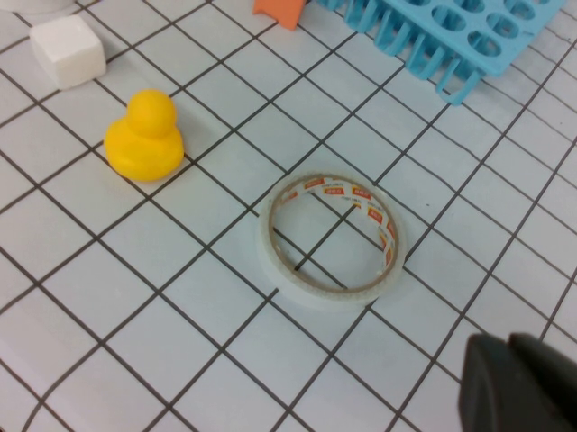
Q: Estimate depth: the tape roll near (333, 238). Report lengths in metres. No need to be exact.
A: 0.35
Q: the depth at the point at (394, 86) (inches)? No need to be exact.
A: 17
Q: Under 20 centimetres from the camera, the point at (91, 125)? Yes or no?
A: No
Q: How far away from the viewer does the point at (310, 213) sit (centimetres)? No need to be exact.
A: 35
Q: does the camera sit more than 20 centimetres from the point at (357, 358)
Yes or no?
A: Yes
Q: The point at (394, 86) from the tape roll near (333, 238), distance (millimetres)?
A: 153
